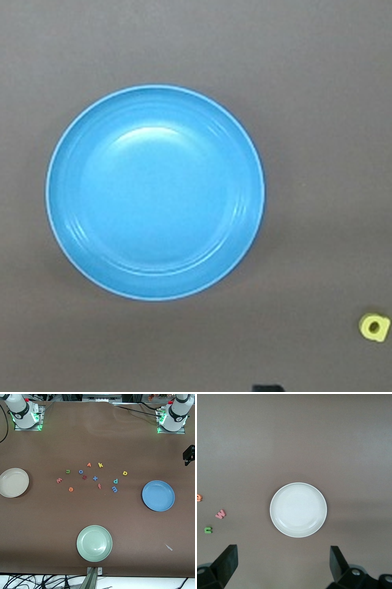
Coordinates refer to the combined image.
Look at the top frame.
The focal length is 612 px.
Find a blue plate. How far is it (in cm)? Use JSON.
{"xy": [156, 192], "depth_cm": 57.2}
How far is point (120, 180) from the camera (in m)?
0.571
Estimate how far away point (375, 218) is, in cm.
57.2
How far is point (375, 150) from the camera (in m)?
0.566
